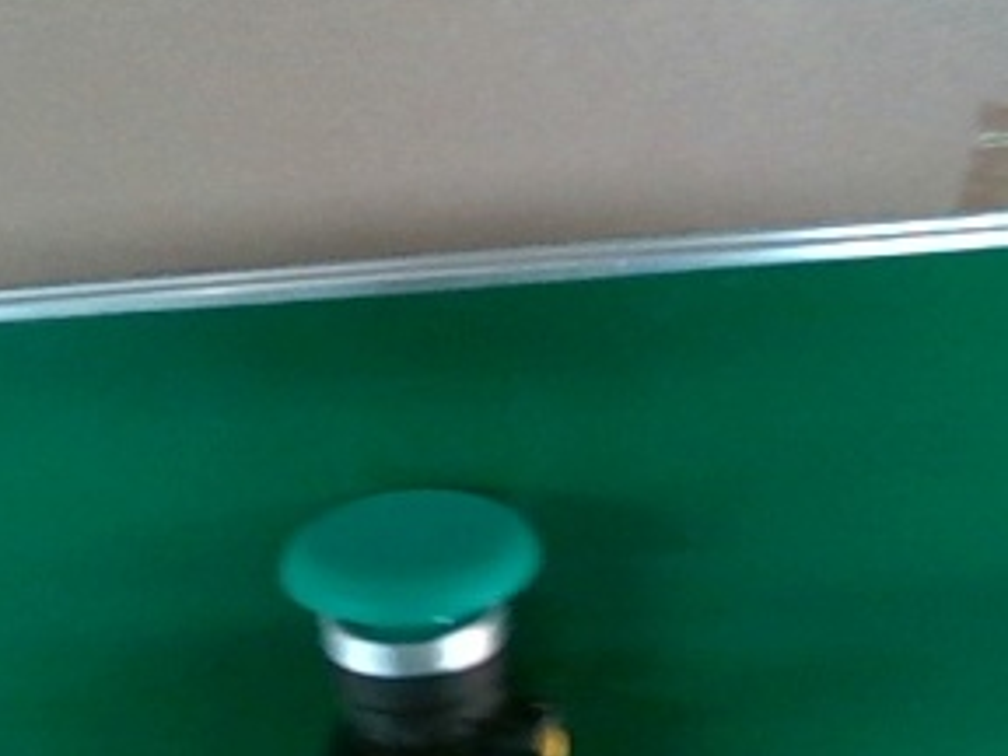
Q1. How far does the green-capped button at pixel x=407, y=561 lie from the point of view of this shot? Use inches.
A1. 8.3 in.

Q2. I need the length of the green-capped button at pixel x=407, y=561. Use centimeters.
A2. 4.0 cm.

